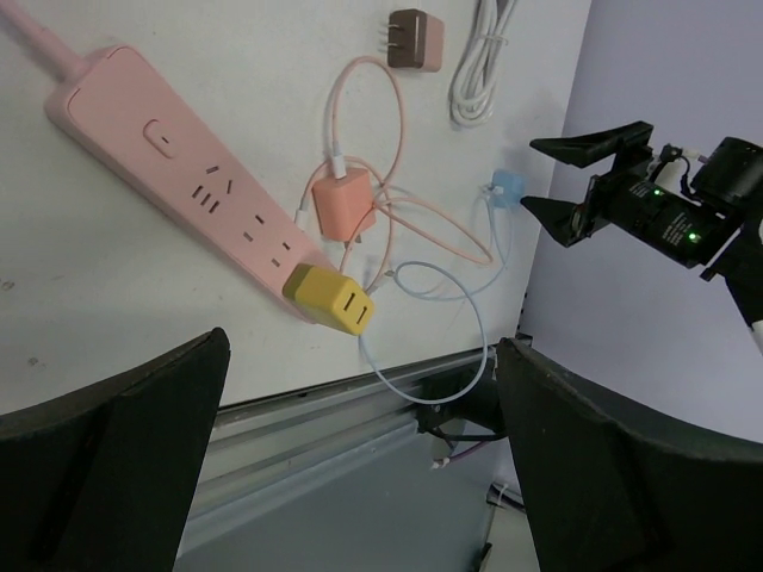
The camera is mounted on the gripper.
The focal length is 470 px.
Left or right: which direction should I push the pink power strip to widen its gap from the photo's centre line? Left
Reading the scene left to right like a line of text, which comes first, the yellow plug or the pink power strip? The pink power strip
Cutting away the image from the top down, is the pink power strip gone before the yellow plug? Yes
